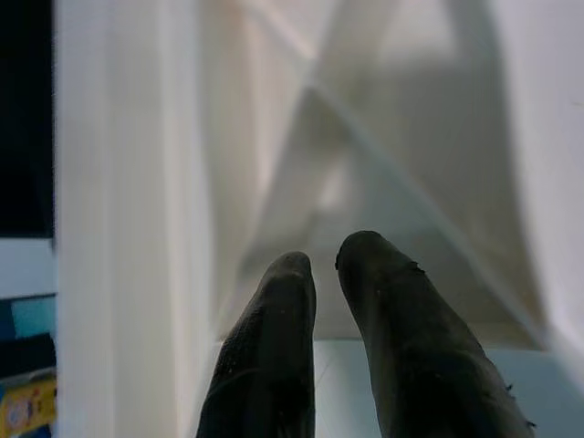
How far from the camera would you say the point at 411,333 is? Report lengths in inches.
2.4 inches

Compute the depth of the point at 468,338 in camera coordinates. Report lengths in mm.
61 millimetres

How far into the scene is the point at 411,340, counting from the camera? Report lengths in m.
0.061 metres

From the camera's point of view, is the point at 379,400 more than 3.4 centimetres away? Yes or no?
yes

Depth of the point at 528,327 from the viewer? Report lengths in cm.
8.2 centimetres

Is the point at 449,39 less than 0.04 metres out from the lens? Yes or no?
no

